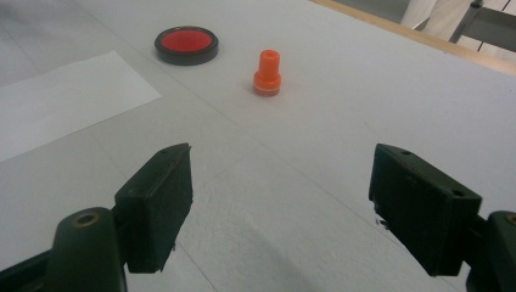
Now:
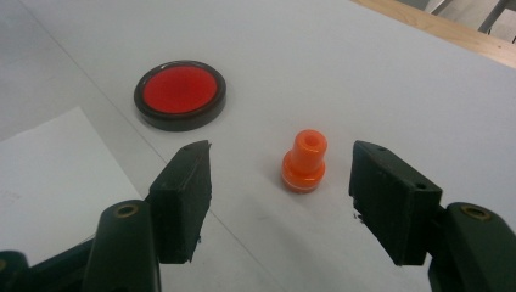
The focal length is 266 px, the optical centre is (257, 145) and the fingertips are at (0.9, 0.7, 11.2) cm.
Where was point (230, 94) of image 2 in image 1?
[221, 49]
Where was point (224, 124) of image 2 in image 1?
[216, 64]
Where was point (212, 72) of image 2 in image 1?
[209, 33]
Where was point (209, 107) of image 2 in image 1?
[206, 50]
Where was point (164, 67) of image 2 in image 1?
[178, 29]
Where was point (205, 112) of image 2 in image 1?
[203, 52]
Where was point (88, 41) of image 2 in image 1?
[117, 17]
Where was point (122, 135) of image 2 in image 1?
[145, 66]
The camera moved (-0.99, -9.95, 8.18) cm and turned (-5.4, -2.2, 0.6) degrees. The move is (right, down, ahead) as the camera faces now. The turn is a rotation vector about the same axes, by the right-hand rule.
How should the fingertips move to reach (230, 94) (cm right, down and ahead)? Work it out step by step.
In image 1: (221, 49)
Lens distortion: small
Without the rotation = (221, 49) rotated by (5.4, 2.2, -0.6) degrees = (229, 20)
Parallax in y = 20 - 94 = -74 px
Pixels from centre = 20 - 145 = -125 px
Depth = (focal length * move down - pixels from centre * move ahead) / parallax = (266 * (-9.95) - (-125) * 8.18) / (-74) = (-2646.7 - (-1022.5)) / (-74) = -1624.2 / (-74) = 21.9 cm
Right of the camera = (x - centre x) * depth / focal length = (230 - 257) * 21.9 / 266 = -2.2 cm
Down from the camera = (y - centre y) * depth / focal length = (94 - 145) * 21.9 / 266 = -4.2 cm
Offset = (right, down, depth) - fingertips = (-2.2, -4.2, 21.9) - (0.9, 0.7, 11.2) = (-3.1, -4.9, 10.7) cm
Between the fingers? no
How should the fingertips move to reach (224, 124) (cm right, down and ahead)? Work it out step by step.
In image 1: (216, 64)
Lens distortion: small
Without the rotation = (216, 64) rotated by (5.4, 2.2, -0.6) degrees = (224, 37)
Parallax in y = 37 - 124 = -87 px
Pixels from centre = 37 - 145 = -108 px
Depth = (focal length * move down - pixels from centre * move ahead) / parallax = (266 * (-9.95) - (-108) * 8.18) / (-87) = (-2646.7 - (-883.44)) / (-87) = -1763.26 / (-87) = 20.3 cm
Right of the camera = (x - centre x) * depth / focal length = (224 - 257) * 20.3 / 266 = -2.5 cm
Down from the camera = (y - centre y) * depth / focal length = (124 - 145) * 20.3 / 266 = -1.6 cm
Offset = (right, down, depth) - fingertips = (-2.5, -1.6, 20.3) - (0.9, 0.7, 11.2) = (-3.4, -2.3, 9.1) cm
Between the fingers? no
